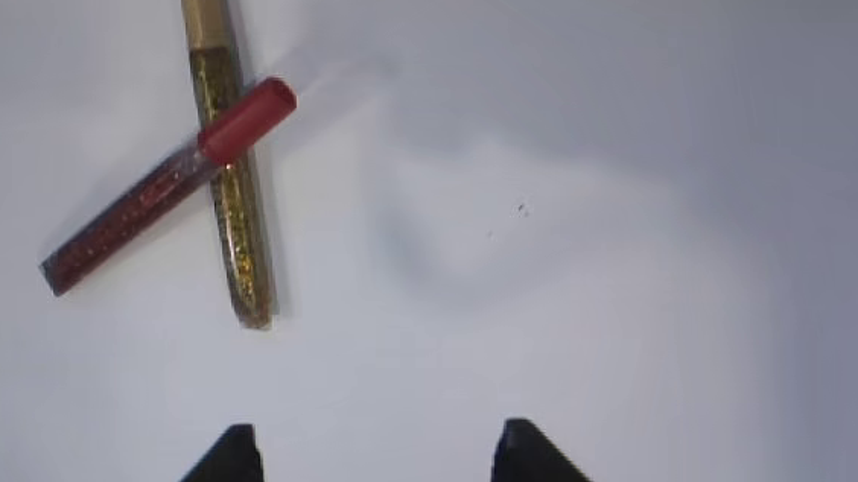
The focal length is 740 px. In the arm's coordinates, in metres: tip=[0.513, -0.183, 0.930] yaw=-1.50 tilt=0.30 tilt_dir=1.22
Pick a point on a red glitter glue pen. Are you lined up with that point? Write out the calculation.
Red glitter glue pen: at (270, 102)
Where the gripper would land: (477, 242)
Offset right in the picture: about -0.061 m
Offset up in the picture: about 0.046 m
Picture right, in the arm's axes = (cos(yaw), sin(yaw)) = (cos(-1.50), sin(-1.50)) = (0.071, -0.997)
Picture up, in the arm's axes = (-sin(yaw), cos(yaw)) = (0.997, 0.071)
Move = offset right * picture right + offset up * picture up = -0.061 * (0.071, -0.997) + 0.046 * (0.997, 0.071) = (0.042, 0.064) m
New position = tip + move = (0.513, -0.183) + (0.042, 0.064) = (0.555, -0.119) m
Length of the move = sqrt(0.042^2 + 0.064^2) = 0.077 m
Lined up (within 0.02 m)? 0.077 >= 0.02, so no
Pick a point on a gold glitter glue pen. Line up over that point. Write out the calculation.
Gold glitter glue pen: at (215, 67)
Where the gripper would land: (477, 242)
Offset right in the picture: about -0.087 m
Offset up in the picture: about 0.055 m
Picture right, in the arm's axes = (cos(yaw), sin(yaw)) = (cos(-1.50), sin(-1.50)) = (0.071, -0.997)
Picture up, in the arm's axes = (-sin(yaw), cos(yaw)) = (0.997, 0.071)
Move = offset right * picture right + offset up * picture up = -0.087 * (0.071, -0.997) + 0.055 * (0.997, 0.071) = (0.049, 0.091) m
New position = tip + move = (0.513, -0.183) + (0.049, 0.091) = (0.562, -0.092) m
Length of the move = sqrt(0.049^2 + 0.091^2) = 0.103 m
Lined up to begin with (within 0.02 m)? 0.103 >= 0.02, so no
